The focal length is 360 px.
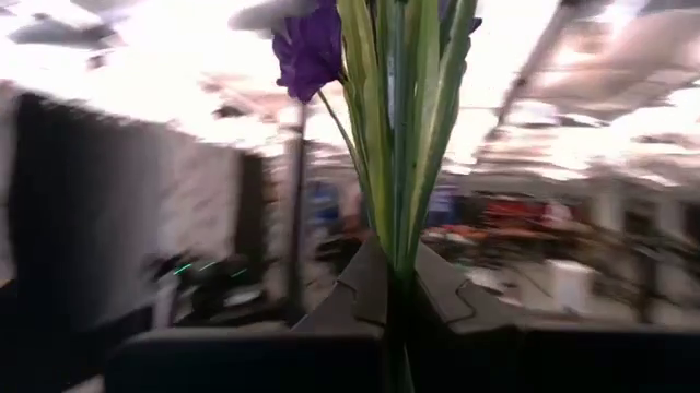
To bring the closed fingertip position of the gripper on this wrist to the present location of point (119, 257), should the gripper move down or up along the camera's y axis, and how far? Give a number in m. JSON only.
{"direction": "down", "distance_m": 0.395}

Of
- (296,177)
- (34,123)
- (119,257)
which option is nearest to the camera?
(296,177)

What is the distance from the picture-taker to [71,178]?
6.619 ft

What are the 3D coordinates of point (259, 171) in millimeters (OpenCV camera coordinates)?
(-988, -267, 3937)

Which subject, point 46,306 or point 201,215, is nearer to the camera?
point 46,306

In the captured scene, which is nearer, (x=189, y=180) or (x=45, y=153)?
(x=45, y=153)

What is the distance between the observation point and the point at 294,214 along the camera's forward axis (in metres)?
0.766

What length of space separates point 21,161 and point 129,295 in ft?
3.728

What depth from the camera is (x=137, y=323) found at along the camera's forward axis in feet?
8.417

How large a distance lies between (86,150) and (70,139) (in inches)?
4.41

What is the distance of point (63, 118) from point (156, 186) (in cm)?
78.5

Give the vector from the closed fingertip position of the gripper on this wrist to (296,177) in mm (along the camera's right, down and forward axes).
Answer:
(-124, -59, 669)

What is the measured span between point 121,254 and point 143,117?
96.0 centimetres

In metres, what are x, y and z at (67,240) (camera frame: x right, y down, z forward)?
(-1.623, 0.259, 2.025)

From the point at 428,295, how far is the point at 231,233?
144.56 inches

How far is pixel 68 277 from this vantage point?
2.054 metres

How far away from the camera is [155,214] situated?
2.640m

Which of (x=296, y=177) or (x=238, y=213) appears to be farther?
(x=238, y=213)

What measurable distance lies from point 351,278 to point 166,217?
302.9cm

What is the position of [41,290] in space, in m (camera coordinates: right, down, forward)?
(-1.678, 0.519, 1.915)

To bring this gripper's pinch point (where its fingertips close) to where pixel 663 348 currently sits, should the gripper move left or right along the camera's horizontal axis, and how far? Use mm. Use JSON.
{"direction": "right", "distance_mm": 20}

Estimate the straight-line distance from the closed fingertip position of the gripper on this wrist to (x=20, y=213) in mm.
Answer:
2369

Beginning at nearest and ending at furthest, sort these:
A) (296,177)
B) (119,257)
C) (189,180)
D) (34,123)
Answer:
(296,177) < (34,123) < (119,257) < (189,180)

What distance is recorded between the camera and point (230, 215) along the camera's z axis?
3.479 meters

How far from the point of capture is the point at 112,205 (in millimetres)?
2280

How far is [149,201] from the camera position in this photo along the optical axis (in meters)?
2.575

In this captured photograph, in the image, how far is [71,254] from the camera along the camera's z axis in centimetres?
206.2
